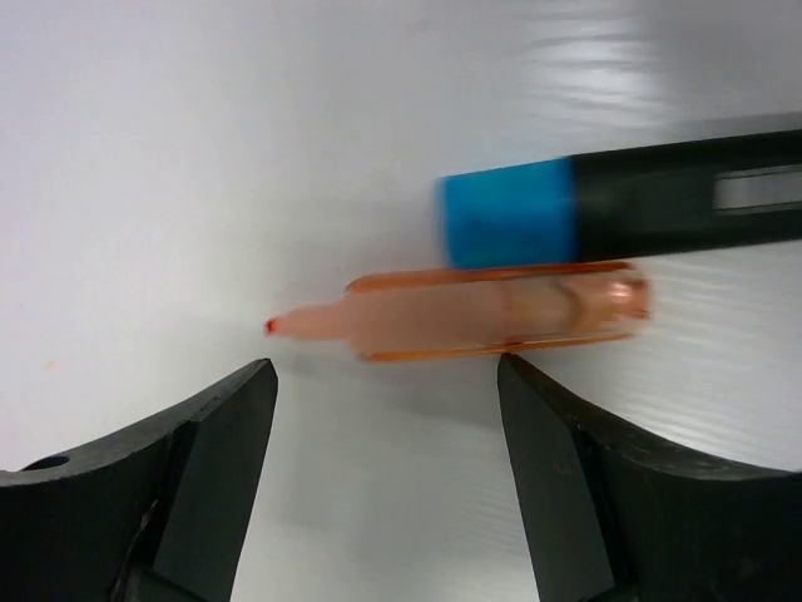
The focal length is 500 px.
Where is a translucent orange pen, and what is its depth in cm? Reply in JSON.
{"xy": [402, 316], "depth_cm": 14.3}
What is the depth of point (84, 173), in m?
0.182
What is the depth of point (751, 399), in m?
0.133
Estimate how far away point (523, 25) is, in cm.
12.9
